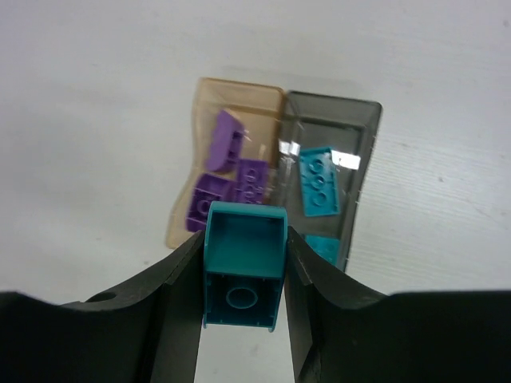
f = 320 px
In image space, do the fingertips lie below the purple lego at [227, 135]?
yes
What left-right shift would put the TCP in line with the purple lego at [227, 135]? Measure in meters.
left by 0.023m
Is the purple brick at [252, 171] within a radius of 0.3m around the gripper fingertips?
yes
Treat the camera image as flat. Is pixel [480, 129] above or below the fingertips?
above
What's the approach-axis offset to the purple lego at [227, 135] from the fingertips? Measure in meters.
0.162m
